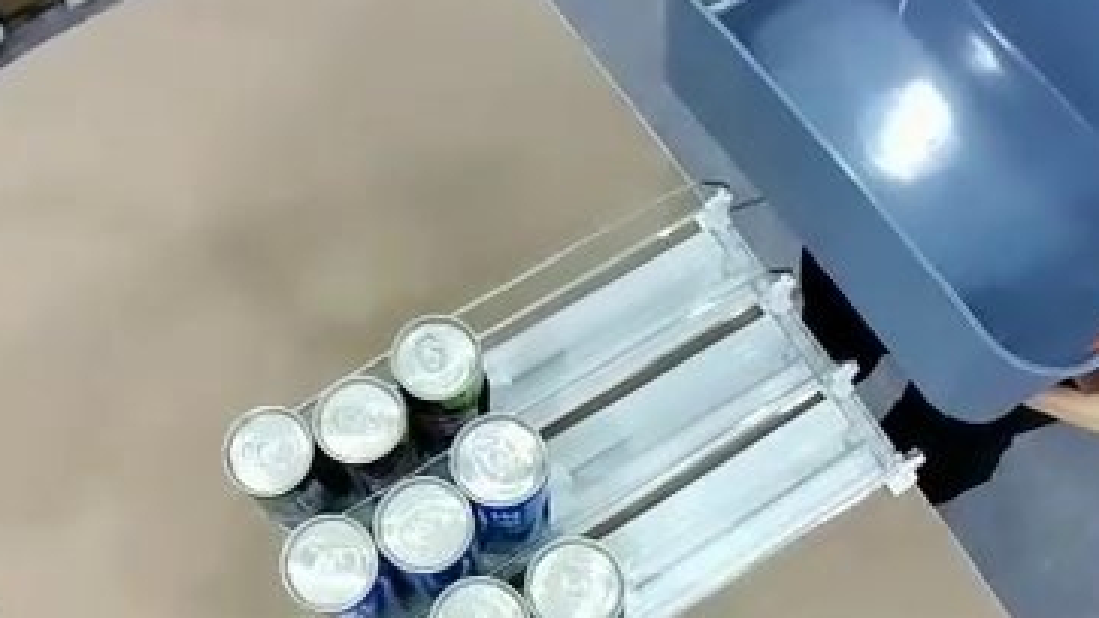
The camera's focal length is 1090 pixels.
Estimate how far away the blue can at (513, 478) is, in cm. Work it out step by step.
Physical size ≈ 4.5 cm
Opposite edges: (467, 497), (546, 466)
Size in the image = sqrt((546 - 467)^2 + (497 - 466)^2) = 85 px
Depth = focal length * physical size / size in the image = 1090 * 4.5 / 85 = 57.7 cm
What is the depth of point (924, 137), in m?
0.552
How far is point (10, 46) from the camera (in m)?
1.848
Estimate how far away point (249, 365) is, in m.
0.735
